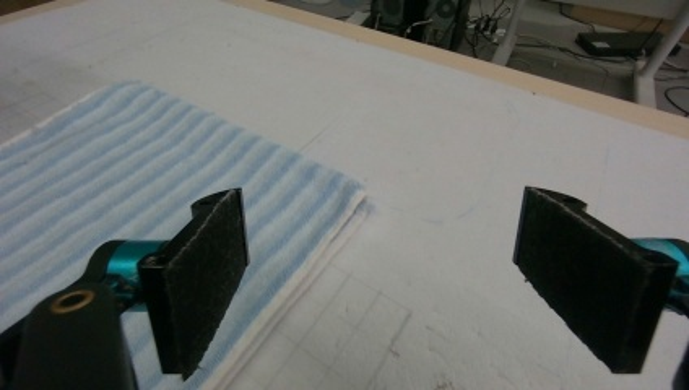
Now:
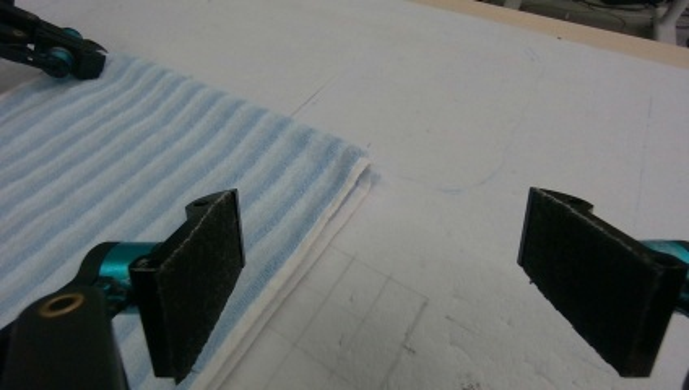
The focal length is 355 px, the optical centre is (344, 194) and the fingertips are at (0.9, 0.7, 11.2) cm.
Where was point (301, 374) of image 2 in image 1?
[303, 370]
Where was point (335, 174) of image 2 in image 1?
[337, 203]
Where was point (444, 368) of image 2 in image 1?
[423, 368]
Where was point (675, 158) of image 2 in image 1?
[625, 201]
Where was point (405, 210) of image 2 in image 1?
[395, 236]
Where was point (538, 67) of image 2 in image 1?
[514, 118]
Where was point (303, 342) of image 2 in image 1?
[305, 343]
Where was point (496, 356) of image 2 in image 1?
[466, 361]
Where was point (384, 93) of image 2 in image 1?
[380, 135]
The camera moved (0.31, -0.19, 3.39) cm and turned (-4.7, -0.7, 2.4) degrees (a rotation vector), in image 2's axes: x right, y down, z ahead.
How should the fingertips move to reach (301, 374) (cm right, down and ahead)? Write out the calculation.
In image 1: (303, 370)
Lens distortion: small
Without the rotation = (303, 370) rotated by (4.7, 0.7, -2.4) degrees = (315, 336)
Disparity in y = 336 - 374 = -38 px
Pixels from centre = 336 - 194 = 142 px
Depth = (focal length * move down - pixels from centre * move ahead) / disparity = (355 * (-0.19) - 142 * 3.39) / (-38) = (-67.45 - 481.38) / (-38) = -548.83 / (-38) = 14.4 cm
Right of the camera = (x - centre x) * depth / focal length = (301 - 344) * 14.4 / 355 = -1.7 cm
Down from the camera = (y - centre y) * depth / focal length = (374 - 194) * 14.4 / 355 = 7.3 cm
Offset = (right, down, depth) - fingertips = (-1.7, 7.3, 14.4) - (0.9, 0.7, 11.2) = (-2.6, 6.6, 3.2) cm
Between the fingers? no
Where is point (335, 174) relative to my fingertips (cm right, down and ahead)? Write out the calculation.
In image 1: (337, 203)
Lens distortion: small
Without the rotation = (337, 203) rotated by (4.7, 0.7, -2.4) degrees = (341, 174)
Disparity in x = 341 - 335 = 6 px, too small to triangulate
Depth ~ 20.8 cm
Right of the camera = (x - centre x) * depth / focal length = (335 - 344) * 20.8 / 355 = -0.5 cm
Down from the camera = (y - centre y) * depth / focal length = (174 - 194) * 20.8 / 355 = -1.2 cm
Offset = (right, down, depth) - fingertips = (-0.5, -1.2, 20.8) - (0.9, 0.7, 11.2) = (-1.4, -1.9, 9.6) cm
Between the fingers? no
